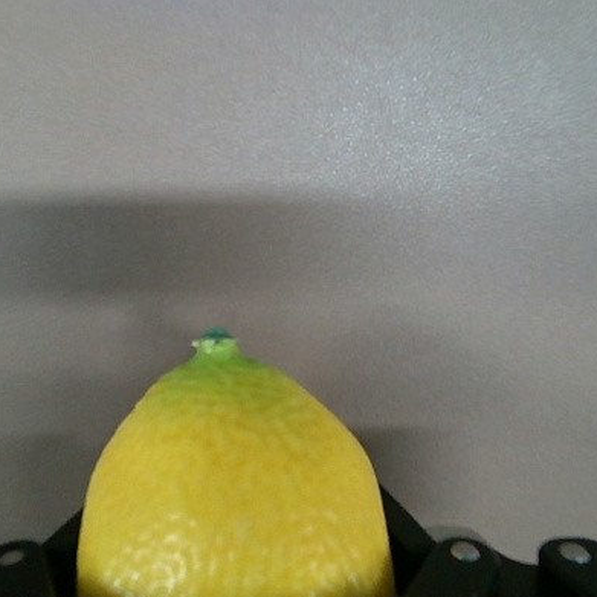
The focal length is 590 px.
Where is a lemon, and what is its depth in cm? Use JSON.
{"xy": [232, 516], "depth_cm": 9.1}
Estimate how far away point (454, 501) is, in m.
0.184
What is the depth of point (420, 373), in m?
0.178
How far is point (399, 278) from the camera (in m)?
0.174
